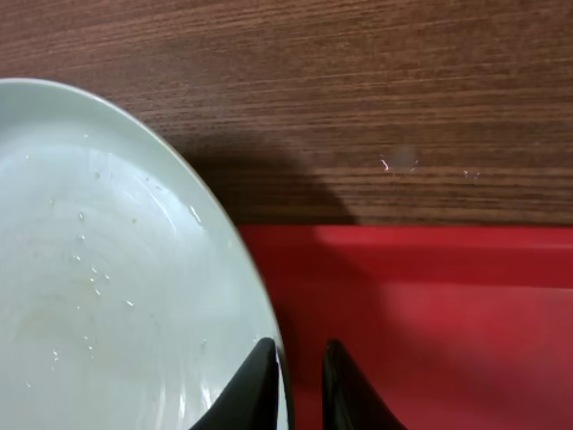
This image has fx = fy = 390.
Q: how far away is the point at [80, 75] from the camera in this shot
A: The camera is 16.5 cm from the point at [80, 75].
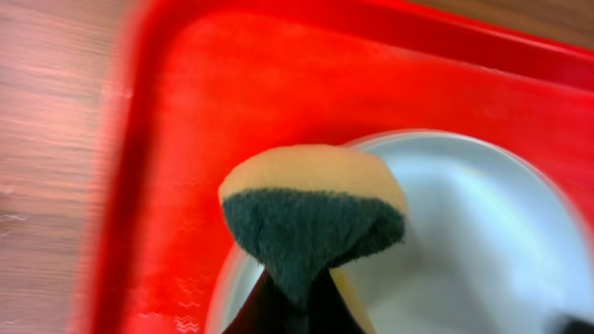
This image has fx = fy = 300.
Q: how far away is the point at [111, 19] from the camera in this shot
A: The camera is 13.6 cm from the point at [111, 19].
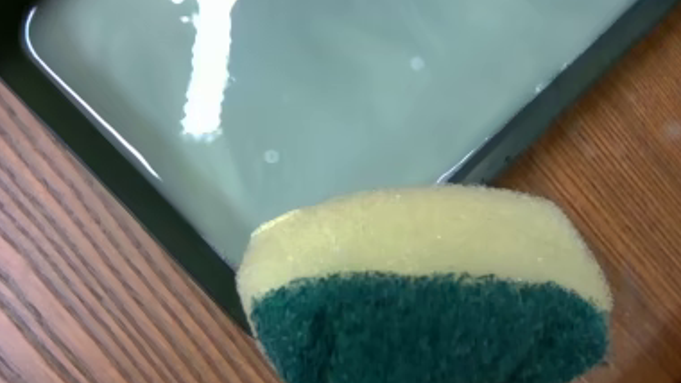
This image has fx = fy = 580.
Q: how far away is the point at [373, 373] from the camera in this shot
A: The camera is 7.3 cm from the point at [373, 373].
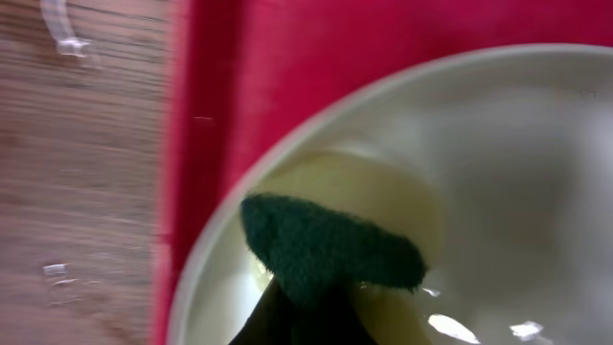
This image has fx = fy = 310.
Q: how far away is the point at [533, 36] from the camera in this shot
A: The camera is 8.5 cm from the point at [533, 36].
